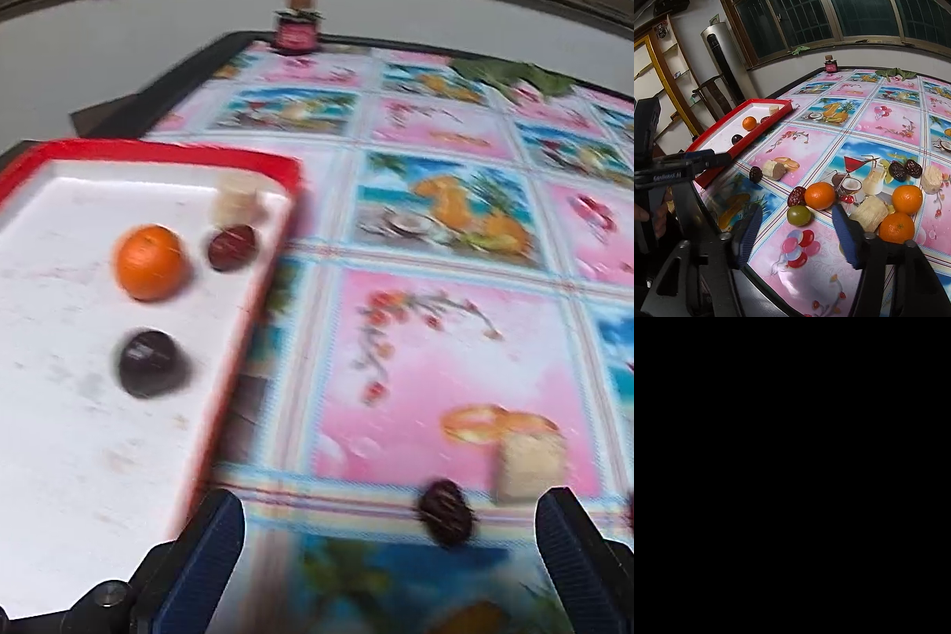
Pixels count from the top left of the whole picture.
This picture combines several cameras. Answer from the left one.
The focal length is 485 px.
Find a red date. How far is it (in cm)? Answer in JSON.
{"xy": [233, 247], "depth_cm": 23.4}
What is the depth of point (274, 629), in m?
0.141
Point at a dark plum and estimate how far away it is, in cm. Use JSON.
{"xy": [150, 363], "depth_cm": 17.5}
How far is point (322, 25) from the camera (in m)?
1.105
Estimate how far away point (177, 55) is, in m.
1.128
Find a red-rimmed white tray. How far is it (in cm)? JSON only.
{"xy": [20, 375], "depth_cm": 17.7}
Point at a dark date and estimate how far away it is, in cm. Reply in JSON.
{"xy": [449, 522], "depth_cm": 16.3}
